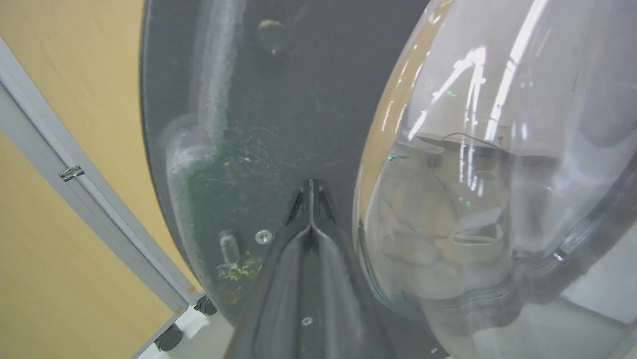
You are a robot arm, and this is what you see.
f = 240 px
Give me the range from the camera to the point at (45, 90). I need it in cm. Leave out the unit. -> 42.8
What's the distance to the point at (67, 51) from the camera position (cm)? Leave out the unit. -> 40.7
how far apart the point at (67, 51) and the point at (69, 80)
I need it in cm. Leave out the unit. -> 5.2
